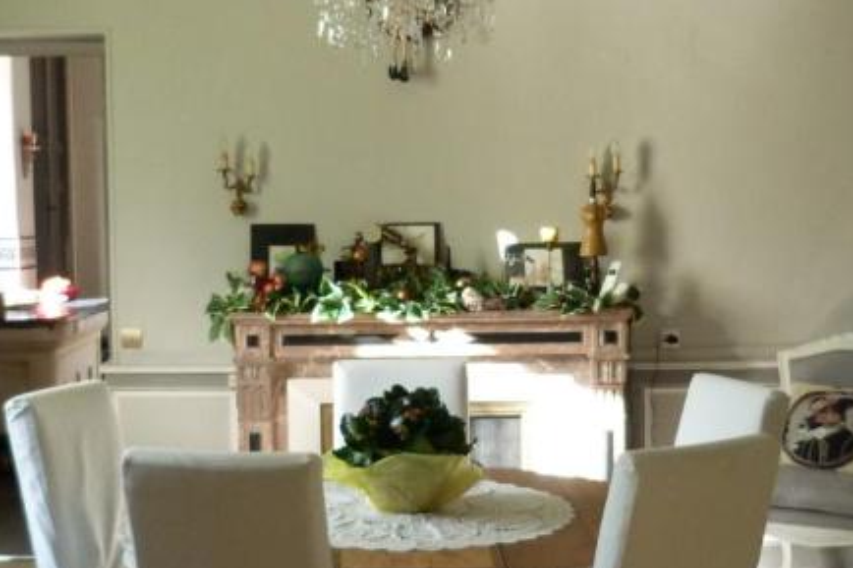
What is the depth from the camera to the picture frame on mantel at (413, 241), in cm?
530.5
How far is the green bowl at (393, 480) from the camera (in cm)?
333.0
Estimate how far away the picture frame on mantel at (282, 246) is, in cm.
531.2
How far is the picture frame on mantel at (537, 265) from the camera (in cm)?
528.9
